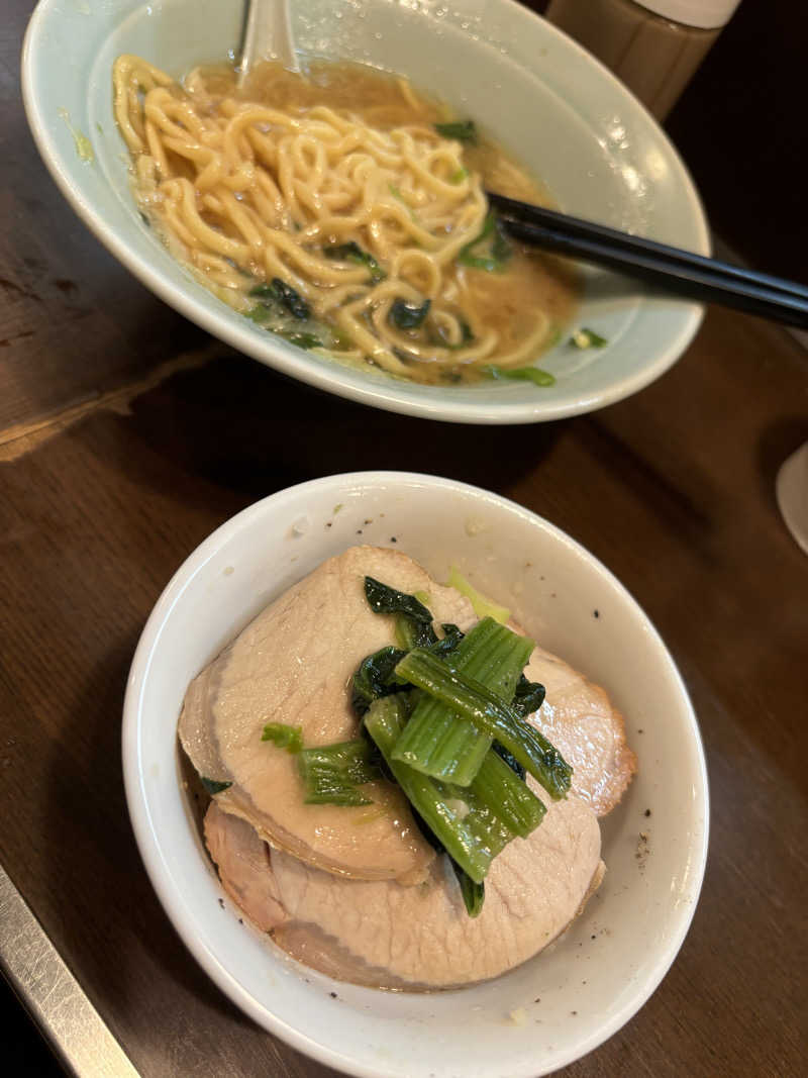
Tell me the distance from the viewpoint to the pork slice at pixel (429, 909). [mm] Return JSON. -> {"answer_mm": 217}
